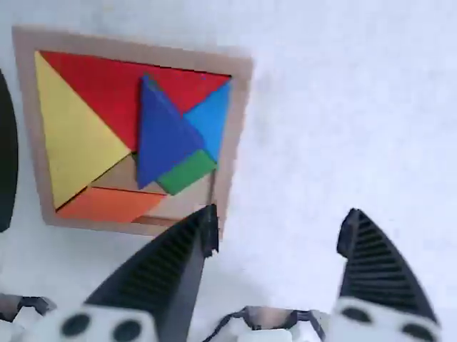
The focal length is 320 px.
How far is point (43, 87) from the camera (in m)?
0.162
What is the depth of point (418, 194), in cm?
20.2
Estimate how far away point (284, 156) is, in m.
0.191
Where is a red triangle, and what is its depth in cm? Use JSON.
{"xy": [107, 83], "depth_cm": 16.1}
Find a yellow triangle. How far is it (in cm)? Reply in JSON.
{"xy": [83, 147], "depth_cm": 17.8}
